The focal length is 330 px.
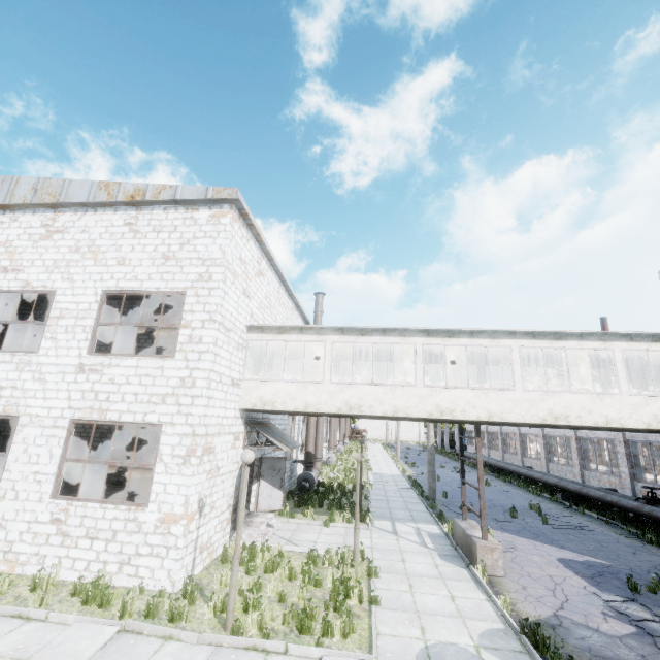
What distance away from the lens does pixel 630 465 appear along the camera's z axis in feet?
60.3

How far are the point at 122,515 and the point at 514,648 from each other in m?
9.52

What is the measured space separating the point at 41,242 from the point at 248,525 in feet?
40.4

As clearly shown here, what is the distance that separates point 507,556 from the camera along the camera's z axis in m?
11.5

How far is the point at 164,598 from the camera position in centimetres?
778

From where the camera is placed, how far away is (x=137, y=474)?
1806 centimetres

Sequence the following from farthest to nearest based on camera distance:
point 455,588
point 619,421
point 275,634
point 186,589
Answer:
point 619,421 → point 455,588 → point 186,589 → point 275,634

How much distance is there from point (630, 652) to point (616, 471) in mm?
30529

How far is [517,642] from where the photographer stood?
6840mm

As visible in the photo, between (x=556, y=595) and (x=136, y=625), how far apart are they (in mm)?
10334

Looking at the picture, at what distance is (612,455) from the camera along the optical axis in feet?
112

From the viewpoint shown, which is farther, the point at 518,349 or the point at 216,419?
the point at 518,349

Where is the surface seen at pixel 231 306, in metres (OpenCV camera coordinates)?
(-3.27, -0.77, 10.95)

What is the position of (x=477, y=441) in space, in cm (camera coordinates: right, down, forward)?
(504, 381, 1123)

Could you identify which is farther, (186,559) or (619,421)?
(619,421)

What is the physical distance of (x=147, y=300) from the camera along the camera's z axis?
68.7 ft

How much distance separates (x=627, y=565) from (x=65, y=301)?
20724mm

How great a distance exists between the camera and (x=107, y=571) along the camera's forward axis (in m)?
8.32

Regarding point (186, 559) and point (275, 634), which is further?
point (186, 559)

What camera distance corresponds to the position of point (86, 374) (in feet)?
32.3

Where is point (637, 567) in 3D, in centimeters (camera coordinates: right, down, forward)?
(1039, 802, 1114)

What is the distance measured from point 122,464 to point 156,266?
5.94m

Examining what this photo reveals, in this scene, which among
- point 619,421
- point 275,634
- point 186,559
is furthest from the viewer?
point 619,421
